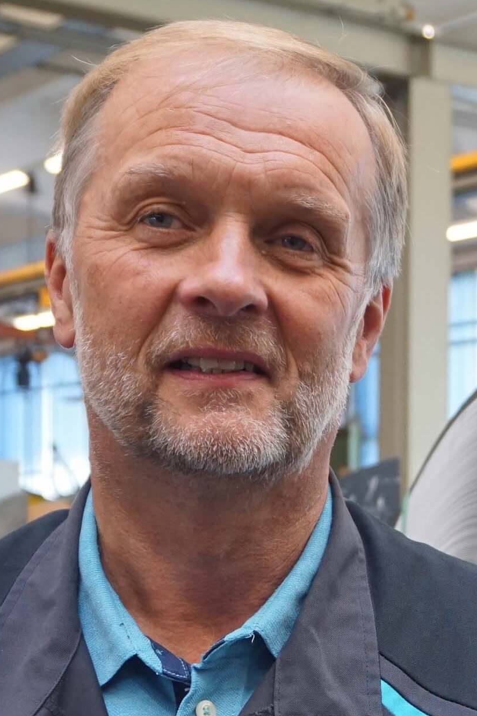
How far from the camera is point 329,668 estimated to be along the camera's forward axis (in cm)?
126

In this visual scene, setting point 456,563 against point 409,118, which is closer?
point 456,563

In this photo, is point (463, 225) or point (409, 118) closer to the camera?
point (409, 118)

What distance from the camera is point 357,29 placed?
463cm

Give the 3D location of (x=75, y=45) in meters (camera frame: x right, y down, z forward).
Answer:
(-0.69, -1.32, 4.54)

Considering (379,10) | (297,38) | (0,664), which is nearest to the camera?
(0,664)

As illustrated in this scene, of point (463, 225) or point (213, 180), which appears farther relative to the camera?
point (463, 225)

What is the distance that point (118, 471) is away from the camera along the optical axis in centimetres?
140

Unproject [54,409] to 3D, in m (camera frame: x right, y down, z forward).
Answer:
(-1.73, 0.48, 10.11)

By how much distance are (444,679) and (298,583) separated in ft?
0.71

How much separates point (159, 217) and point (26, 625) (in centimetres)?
54

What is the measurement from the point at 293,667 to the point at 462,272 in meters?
16.0

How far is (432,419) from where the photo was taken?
4.86 m

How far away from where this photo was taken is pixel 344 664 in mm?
1272

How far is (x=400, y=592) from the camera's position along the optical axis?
53.7 inches

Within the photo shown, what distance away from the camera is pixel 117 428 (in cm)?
136

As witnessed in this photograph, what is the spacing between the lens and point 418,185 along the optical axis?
4.84 meters

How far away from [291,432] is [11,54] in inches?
169

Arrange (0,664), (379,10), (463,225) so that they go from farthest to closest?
(463,225)
(379,10)
(0,664)

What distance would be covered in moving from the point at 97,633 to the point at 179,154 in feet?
2.04

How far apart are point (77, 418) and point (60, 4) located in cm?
610

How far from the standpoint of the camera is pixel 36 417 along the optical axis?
32.5 feet

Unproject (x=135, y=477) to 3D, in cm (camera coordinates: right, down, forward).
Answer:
(-13, 15, 138)
